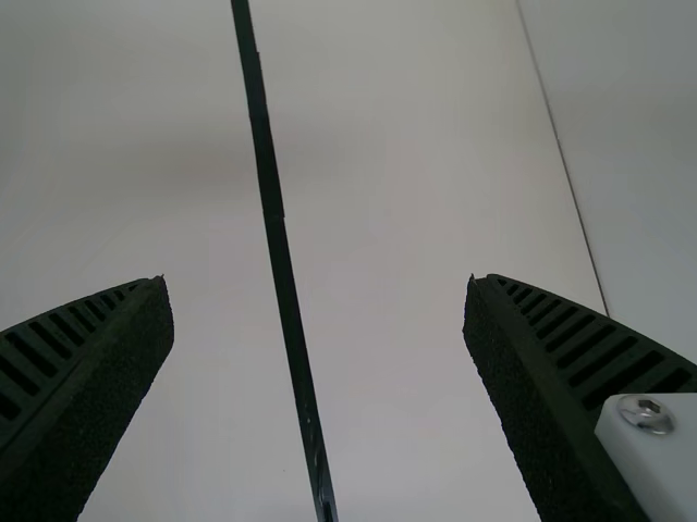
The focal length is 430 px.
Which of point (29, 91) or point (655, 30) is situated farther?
point (29, 91)

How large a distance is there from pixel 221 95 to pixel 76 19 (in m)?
0.16

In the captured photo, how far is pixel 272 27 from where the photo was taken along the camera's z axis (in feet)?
1.45

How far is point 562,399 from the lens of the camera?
0.07 m

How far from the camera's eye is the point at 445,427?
385mm

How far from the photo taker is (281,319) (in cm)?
38.4

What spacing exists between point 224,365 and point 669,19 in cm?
45.4

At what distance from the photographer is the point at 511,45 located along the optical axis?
1.569 feet

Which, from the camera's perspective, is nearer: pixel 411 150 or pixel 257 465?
pixel 257 465

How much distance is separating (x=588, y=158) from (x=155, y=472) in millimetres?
492

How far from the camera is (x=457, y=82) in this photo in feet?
1.51

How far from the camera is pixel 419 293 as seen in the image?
40.6cm

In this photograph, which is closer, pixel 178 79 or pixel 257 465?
pixel 257 465

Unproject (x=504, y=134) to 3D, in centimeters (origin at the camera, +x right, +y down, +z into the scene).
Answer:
(16.6, -13.5, 45.4)

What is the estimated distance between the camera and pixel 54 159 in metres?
0.39

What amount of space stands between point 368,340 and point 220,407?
140 mm

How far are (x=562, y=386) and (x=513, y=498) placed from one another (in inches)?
14.94

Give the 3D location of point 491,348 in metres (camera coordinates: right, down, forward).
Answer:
(0.032, 0.020, 0.096)

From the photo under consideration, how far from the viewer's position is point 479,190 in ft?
1.43

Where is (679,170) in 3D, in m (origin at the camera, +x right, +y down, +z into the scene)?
(0.264, -0.072, 0.339)

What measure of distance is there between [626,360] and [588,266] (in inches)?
16.18
